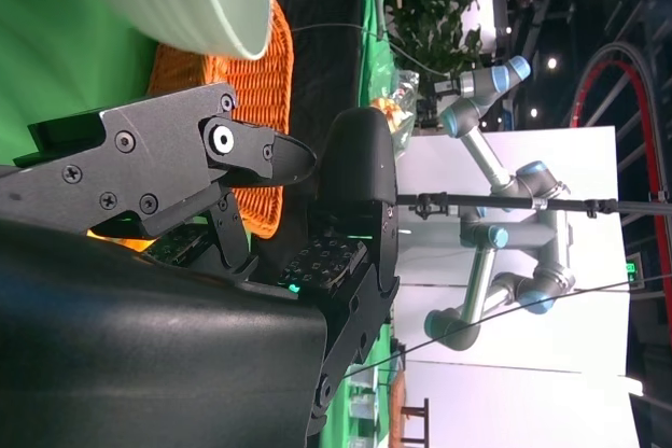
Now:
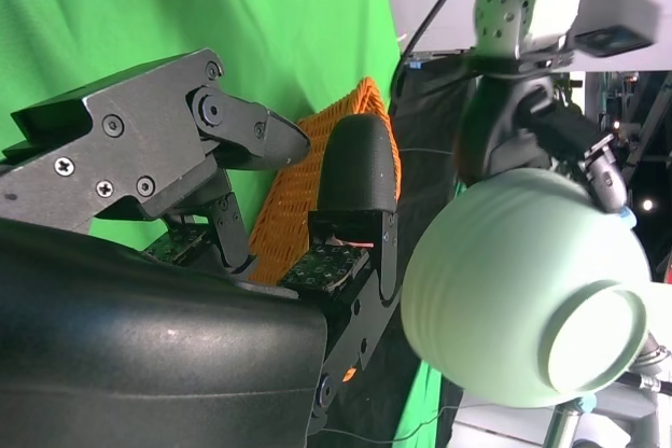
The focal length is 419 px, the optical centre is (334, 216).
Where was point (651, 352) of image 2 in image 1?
[550, 189]
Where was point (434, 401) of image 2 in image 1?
hidden
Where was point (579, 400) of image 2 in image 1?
[494, 237]
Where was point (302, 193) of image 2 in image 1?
[183, 60]
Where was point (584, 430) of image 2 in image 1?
[501, 264]
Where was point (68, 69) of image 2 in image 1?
out of view
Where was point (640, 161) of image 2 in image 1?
[544, 19]
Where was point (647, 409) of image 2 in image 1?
[549, 236]
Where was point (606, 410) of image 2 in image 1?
[517, 244]
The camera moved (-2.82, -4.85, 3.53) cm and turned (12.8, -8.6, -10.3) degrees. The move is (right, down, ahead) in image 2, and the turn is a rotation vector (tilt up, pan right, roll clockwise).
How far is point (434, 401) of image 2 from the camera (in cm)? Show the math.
Same point in image 1: hidden, so can't triangulate
Depth ≈ 94.7 cm
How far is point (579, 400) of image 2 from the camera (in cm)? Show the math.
Same point in image 1: (494, 237)
Lens distortion: small
Corrected for the turn = (494, 237) rotated by (-12.8, 8.6, 10.3) degrees = (564, 377)
Disparity in y = 377 - 400 = -23 px
Pixels from centre = 377 - 216 = 161 px
Depth = (focal length · move down - pixels from centre · move ahead) / disparity = (419 · (-4.85) - 161 · 3.53) / (-23) = (-2032.15 - 568.33) / (-23) = -2600.48 / (-23) = 113.1 cm
